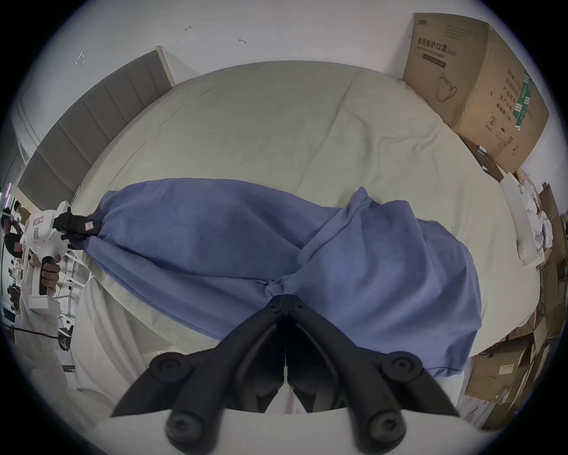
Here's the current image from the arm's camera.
Which is the closer of the two, the surface at <199, 233> or the surface at <224, 132>? Answer: the surface at <199, 233>
Estimate the camera's range to the surface at <190, 202>. Answer: 171 mm
Can you tell if the surface at <361, 157> is more than 300 mm away from the camera? Answer: no
